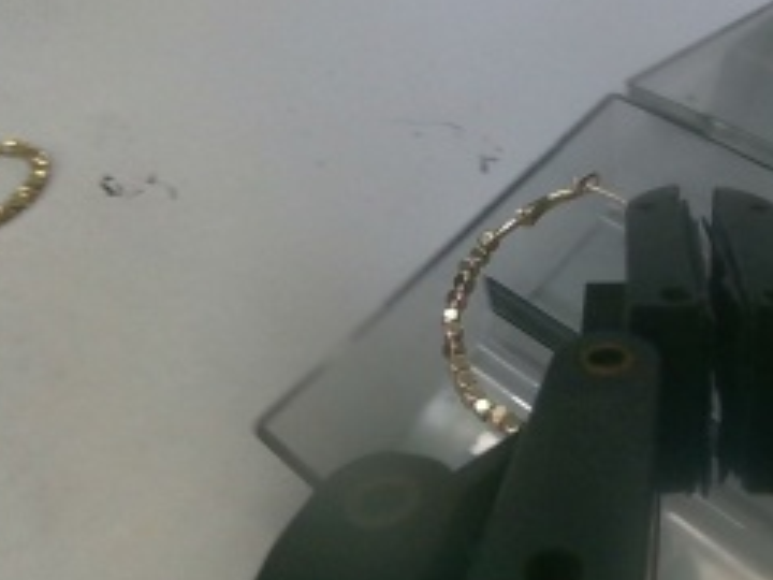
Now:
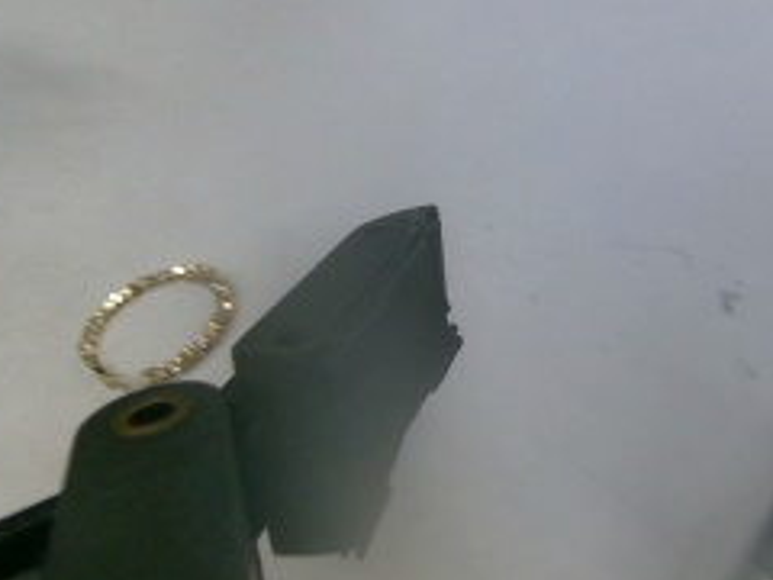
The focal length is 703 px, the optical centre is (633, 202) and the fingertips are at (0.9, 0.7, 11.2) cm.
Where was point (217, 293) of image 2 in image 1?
[35, 165]
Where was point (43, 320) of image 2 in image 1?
out of view
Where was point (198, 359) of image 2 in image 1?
[8, 215]
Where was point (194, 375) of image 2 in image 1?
[3, 229]
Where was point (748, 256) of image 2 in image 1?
[513, 127]
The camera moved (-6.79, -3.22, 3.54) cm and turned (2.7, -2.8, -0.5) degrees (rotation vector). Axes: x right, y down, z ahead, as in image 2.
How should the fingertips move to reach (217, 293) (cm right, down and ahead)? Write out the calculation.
Same point in image 1: (35, 165)
Lens distortion: small
Without the rotation = (35, 165) rotated by (-2.7, 2.8, 0.5) degrees = (93, 194)
Shift in x = 93 - 217 = -124 px
Pixels from centre = 93 - 633 = -540 px
Depth = (focal length * move right - pixels from centre * move ahead) / shift = (703 * (-6.79) - (-540) * 3.54) / (-124) = (-4773.37 - (-1911.6)) / (-124) = -2861.77 / (-124) = 23.1 cm
Right of the camera = (x - centre x) * depth / focal length = (217 - 633) * 23.1 / 703 = -13.7 cm
Down from the camera = (y - centre y) * depth / focal length = (293 - 202) * 23.1 / 703 = 3.0 cm
Offset = (right, down, depth) - fingertips = (-13.7, 3.0, 23.1) - (0.9, 0.7, 11.2) = (-14.6, 2.3, 11.9) cm
If I closed now, would that point be between the fingertips? no
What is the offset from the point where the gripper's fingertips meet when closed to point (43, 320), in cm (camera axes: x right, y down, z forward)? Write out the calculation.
Same point in image 1: out of view, so can't triangulate
Estimated depth ≈ 22.0 cm
Right of the camera ≈ -18.7 cm
Down from the camera ≈ 3.8 cm
Offset = (right, down, depth) - fingertips = (-18.7, 3.8, 22.0) - (0.9, 0.7, 11.2) = (-19.6, 3.1, 10.8) cm
If I closed now, would that point be between the fingertips? no
